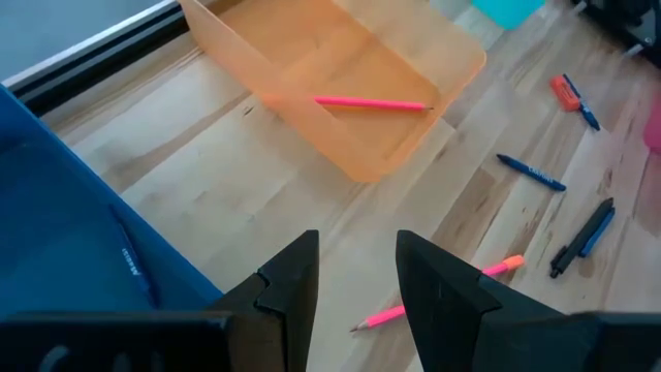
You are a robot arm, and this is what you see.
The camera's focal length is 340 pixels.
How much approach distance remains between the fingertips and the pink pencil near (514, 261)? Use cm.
18.8 centimetres
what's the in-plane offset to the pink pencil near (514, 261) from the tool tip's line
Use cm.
16.9 centimetres to the right, 12.4 centimetres down
